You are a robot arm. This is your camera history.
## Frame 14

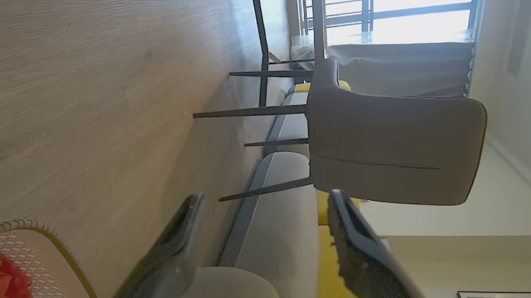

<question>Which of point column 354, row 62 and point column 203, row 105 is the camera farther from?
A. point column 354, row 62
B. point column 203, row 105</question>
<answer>A</answer>
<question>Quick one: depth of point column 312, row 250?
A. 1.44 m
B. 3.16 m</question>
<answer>A</answer>
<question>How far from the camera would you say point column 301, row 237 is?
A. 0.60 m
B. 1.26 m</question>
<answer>B</answer>
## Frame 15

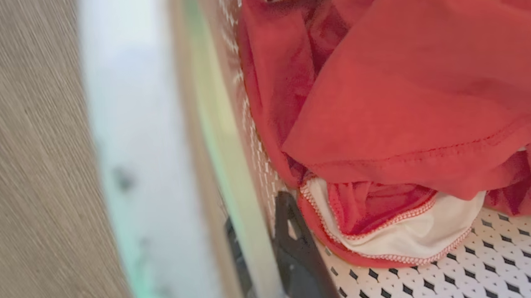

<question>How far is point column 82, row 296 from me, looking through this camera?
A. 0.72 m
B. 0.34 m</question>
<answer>B</answer>
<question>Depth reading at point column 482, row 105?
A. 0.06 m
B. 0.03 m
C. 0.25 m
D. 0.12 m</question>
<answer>D</answer>
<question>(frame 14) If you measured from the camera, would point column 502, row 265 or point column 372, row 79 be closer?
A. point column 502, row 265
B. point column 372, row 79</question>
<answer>A</answer>
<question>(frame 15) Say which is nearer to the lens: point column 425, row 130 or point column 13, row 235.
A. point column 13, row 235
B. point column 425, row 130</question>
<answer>B</answer>
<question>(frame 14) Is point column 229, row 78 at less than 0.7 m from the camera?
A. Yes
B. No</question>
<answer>B</answer>
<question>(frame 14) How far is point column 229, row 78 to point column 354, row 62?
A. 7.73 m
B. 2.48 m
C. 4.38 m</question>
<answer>B</answer>
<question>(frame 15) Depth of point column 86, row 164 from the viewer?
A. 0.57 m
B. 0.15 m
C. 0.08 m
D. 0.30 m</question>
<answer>D</answer>
